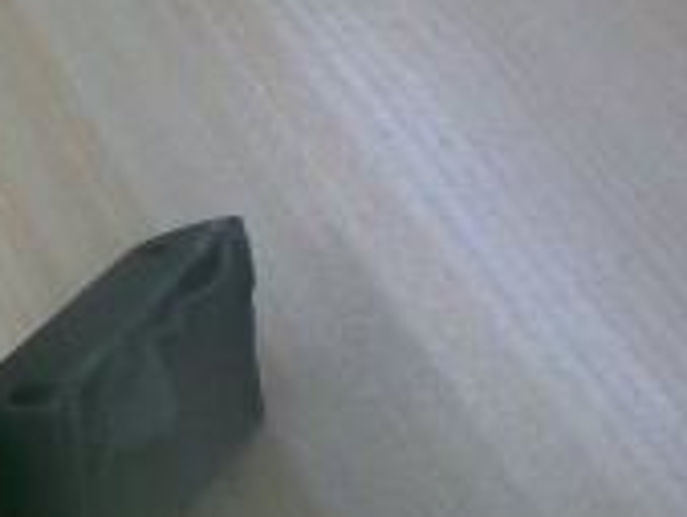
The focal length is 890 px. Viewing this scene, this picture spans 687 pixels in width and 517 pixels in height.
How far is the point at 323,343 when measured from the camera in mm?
111

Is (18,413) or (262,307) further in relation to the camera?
(262,307)

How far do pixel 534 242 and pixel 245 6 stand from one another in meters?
0.059

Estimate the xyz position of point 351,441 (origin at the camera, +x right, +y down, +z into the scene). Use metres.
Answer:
(0.002, 0.021, 0.105)

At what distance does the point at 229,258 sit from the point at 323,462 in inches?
1.17

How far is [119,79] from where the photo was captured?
0.135 metres

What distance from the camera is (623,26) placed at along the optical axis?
124 millimetres

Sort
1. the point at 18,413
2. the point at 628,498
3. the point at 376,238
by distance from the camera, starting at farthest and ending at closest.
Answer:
the point at 376,238, the point at 628,498, the point at 18,413

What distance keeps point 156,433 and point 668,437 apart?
0.185 feet

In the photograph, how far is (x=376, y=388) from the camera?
0.108 meters

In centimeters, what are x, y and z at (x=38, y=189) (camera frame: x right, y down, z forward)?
(-4.0, -1.0, 12.9)

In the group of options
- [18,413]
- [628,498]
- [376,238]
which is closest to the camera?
[18,413]

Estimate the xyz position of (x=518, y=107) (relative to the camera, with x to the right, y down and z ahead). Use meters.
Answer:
(0.025, -0.021, 0.121)

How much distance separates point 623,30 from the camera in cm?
12.4

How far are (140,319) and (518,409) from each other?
1.85 inches

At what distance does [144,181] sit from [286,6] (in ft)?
0.113

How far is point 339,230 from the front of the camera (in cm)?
11.8

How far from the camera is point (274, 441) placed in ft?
0.351

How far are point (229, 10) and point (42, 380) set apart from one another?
0.082 meters

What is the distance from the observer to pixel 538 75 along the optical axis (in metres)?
0.123

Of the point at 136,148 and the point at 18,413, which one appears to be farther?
the point at 136,148

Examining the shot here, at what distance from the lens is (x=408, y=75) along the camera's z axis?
0.415 ft

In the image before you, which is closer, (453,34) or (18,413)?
(18,413)
